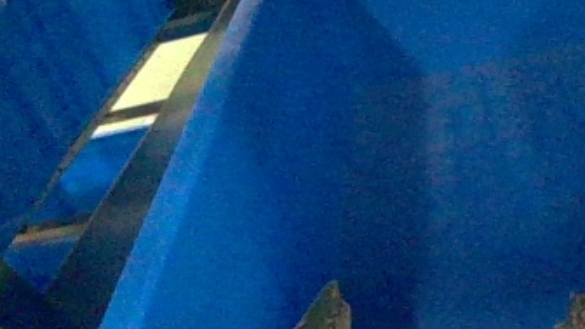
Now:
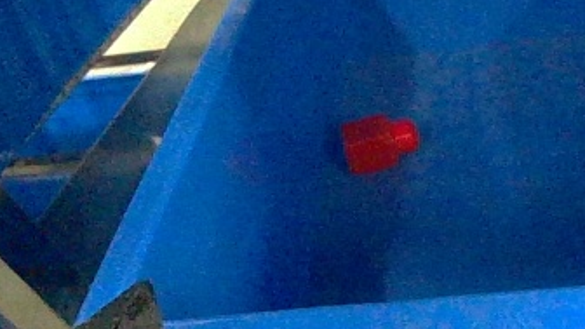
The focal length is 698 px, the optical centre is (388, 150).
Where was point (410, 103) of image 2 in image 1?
[423, 127]
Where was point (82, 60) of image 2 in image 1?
[88, 118]
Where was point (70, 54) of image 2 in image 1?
[74, 114]
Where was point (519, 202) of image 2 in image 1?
[550, 220]
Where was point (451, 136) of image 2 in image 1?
[470, 157]
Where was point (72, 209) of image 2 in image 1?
[81, 274]
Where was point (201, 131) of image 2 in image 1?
[197, 181]
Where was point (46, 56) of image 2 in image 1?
[49, 118]
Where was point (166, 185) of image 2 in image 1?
[161, 244]
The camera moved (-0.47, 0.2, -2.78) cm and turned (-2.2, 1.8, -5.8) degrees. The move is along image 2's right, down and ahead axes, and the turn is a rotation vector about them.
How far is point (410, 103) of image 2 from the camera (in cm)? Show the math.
Match in image 1: (423, 127)
Lens distortion: small
Without the rotation = (423, 127) rotated by (2.2, -1.8, 5.8) degrees = (405, 103)
Parallax in x = 405 - 410 = -5 px, too small to triangulate
Depth ≈ 62.8 cm
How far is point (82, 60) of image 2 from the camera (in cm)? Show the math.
Match in image 1: (88, 118)
Lens distortion: small
Without the rotation = (88, 118) rotated by (2.2, -1.8, 5.8) degrees = (67, 59)
Parallax in x = 67 - 82 = -15 px
Pixels from centre = 67 - 388 = -321 px
Depth = (focal length * move right - pixels from centre * move ahead) / parallax = (698 * (-0.47) - (-321) * (-2.78)) / (-15) = (-328.06 - 892.38) / (-15) = -1220.44 / (-15) = 81.4 cm
